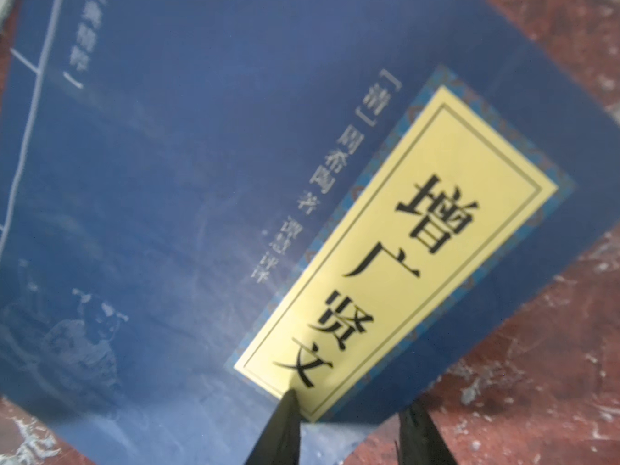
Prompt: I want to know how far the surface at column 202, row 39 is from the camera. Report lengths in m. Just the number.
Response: 0.070

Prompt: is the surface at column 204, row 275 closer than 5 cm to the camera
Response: No.

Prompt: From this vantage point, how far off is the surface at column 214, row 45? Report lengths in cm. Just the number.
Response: 6.9

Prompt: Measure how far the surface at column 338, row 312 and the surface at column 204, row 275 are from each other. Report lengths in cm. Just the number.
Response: 3.8

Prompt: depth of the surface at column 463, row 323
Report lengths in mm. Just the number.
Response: 74

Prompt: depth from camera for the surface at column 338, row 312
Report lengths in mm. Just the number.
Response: 82

